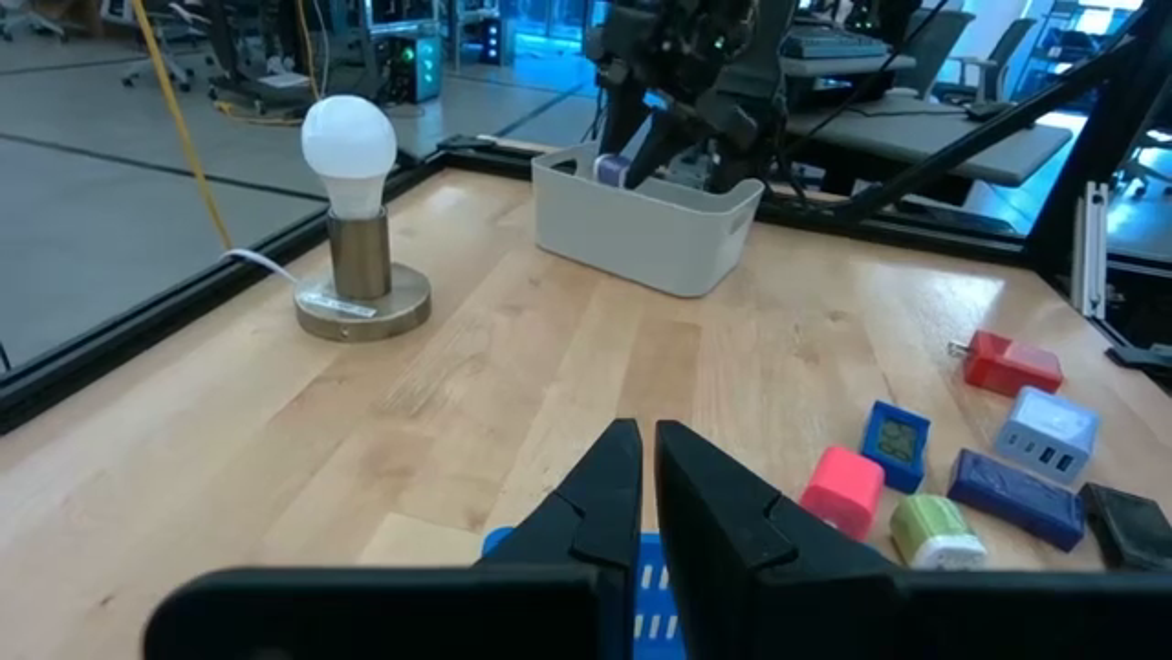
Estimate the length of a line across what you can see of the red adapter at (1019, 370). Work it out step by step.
Real size ≈ 8.2 cm
Opposite edges: (952, 349), (1058, 383)
Size in the image = sqrt((1058 - 952)^2 + (383 - 349)^2) = 111 px
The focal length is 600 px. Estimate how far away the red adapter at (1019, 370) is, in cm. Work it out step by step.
Depth = focal length * real size / size in the image = 600 * 8.2 / 111 = 44.3 cm
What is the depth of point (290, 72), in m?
4.245
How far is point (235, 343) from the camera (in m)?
0.398
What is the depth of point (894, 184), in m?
0.710
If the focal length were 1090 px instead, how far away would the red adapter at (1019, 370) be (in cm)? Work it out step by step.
Depth = focal length * real size / size in the image = 1090 * 8.2 / 111 = 80.5 cm
